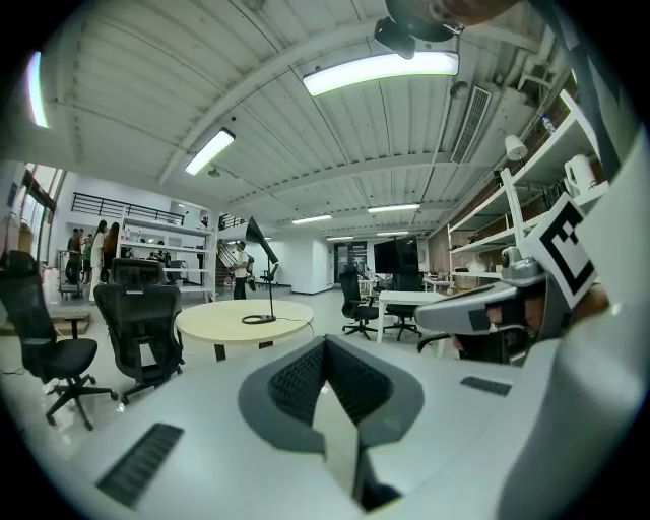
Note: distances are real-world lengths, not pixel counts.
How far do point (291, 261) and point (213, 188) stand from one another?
12.678 ft

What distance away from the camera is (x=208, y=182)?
2690 mm

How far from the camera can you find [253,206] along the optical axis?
13.786ft

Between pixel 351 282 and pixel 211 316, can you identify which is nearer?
pixel 211 316

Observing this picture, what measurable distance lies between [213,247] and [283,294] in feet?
11.298

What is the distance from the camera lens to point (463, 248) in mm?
2069

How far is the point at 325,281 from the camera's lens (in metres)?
6.184

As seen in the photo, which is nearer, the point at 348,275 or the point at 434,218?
the point at 348,275

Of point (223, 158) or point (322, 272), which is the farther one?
point (322, 272)

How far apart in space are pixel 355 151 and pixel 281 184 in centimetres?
168.0

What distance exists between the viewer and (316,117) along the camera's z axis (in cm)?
151.2

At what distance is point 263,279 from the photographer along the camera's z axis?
6.425 metres

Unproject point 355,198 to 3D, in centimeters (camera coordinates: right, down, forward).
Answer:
(81.1, -161.7, 386.4)

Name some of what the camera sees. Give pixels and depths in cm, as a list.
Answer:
- lamp [261, 238]: 92.0 cm

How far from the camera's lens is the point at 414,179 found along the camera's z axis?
2.765 meters

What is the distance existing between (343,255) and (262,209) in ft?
10.662

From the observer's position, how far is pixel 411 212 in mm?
4492

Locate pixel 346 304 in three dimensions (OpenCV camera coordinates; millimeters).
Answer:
(342, 702, 2369)
